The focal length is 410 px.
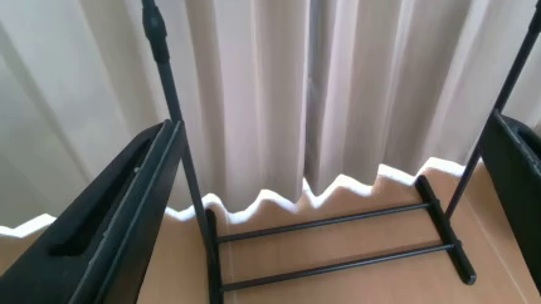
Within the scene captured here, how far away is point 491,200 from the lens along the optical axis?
1.41 meters

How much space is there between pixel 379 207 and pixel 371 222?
0.07 metres

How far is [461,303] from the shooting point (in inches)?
45.98

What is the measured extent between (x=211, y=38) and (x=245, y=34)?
0.09 m

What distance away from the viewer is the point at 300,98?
3.528ft

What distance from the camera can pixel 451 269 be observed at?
1243 mm

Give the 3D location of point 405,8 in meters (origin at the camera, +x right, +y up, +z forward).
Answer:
(0.326, 0.348, 0.967)

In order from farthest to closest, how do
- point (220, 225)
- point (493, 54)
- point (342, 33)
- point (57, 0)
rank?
1. point (220, 225)
2. point (493, 54)
3. point (342, 33)
4. point (57, 0)

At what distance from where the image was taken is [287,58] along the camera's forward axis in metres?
1.00

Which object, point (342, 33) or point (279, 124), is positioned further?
point (279, 124)

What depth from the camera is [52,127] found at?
3.554ft

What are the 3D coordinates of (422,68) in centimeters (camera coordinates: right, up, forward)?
(43.2, 24.0, 114.4)

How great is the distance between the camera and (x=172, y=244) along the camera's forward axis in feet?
4.43

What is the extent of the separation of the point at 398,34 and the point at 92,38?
69.9 cm

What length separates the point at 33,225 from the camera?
1.40 metres

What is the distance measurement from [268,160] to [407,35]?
55.6cm

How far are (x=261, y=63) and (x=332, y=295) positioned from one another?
2.300ft

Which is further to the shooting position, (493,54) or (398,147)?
(398,147)

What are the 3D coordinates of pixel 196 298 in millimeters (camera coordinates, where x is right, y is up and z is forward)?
(-213, -427, 1222)

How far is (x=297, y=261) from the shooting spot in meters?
1.29

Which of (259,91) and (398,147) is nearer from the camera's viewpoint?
(259,91)

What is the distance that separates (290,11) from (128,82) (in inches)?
16.43

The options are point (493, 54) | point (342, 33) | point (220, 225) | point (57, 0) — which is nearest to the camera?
point (57, 0)
